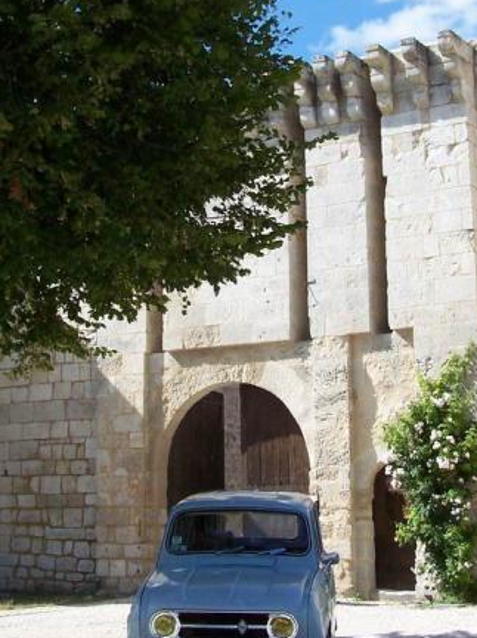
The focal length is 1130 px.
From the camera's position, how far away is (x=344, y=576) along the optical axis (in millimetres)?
15400

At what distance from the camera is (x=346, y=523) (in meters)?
15.3

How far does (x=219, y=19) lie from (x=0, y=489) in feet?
36.9

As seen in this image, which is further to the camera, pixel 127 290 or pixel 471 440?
pixel 471 440

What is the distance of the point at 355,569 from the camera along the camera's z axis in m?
15.4

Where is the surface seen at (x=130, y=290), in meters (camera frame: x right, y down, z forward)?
(-0.94, -0.25, 9.86)

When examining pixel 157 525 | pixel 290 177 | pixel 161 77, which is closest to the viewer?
pixel 161 77

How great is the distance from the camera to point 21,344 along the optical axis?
10.5 m

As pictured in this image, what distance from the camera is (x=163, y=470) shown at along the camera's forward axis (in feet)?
56.1

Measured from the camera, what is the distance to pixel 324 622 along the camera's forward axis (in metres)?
7.72

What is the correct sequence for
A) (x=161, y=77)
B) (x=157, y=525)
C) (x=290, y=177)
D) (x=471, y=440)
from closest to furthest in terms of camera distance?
(x=161, y=77) < (x=290, y=177) < (x=471, y=440) < (x=157, y=525)

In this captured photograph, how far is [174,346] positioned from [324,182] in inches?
131

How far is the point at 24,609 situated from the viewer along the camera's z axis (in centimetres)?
1540

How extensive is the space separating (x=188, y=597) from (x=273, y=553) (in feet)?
2.86

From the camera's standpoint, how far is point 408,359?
50.2 feet

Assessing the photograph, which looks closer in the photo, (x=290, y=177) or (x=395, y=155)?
(x=290, y=177)

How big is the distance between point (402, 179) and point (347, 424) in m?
3.42

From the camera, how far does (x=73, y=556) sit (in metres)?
17.4

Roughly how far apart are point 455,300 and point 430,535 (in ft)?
9.81

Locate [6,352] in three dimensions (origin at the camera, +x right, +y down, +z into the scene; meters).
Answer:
(-2.15, 0.31, 10.52)

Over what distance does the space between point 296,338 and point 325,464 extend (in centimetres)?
182

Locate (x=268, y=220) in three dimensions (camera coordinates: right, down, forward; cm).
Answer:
(26, -87, 994)

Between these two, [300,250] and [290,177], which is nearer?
[290,177]
